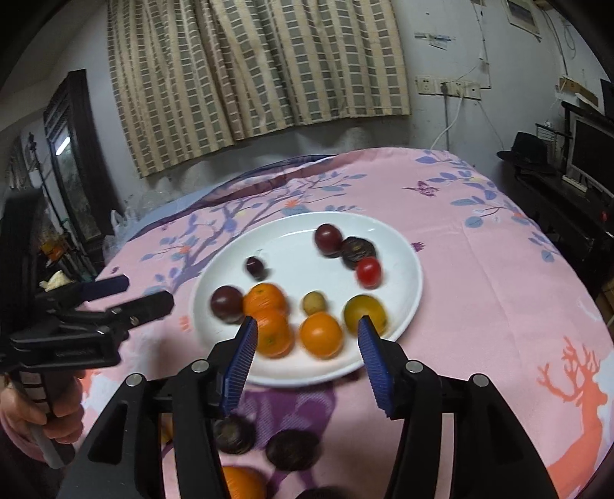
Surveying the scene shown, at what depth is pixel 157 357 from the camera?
22.7cm

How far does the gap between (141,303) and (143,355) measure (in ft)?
0.59

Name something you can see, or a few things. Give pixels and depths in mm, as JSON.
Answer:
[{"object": "red cherry tomato", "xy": [369, 271], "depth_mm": 235}, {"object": "white plate", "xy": [292, 245], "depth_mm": 336}, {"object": "dark cherry", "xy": [256, 268], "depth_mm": 287}]

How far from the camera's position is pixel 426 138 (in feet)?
2.91

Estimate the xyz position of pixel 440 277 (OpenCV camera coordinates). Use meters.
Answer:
(0.148, 0.018, 0.235)

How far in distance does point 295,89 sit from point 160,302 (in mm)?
948

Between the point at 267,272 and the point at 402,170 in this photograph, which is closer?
the point at 267,272

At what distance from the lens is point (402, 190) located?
0.42m

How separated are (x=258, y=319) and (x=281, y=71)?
0.99m

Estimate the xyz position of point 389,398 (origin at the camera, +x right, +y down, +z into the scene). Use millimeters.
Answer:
(28, 46, 67)

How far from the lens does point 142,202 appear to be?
3.381ft

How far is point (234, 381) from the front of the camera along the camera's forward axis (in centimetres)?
7.6

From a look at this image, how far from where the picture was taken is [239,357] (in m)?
0.09

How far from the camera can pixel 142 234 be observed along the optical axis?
1.742 ft

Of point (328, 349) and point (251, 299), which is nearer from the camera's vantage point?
point (328, 349)

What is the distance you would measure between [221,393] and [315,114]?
0.99 metres

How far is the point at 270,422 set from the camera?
160 mm

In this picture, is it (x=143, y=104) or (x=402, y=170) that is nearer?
(x=402, y=170)
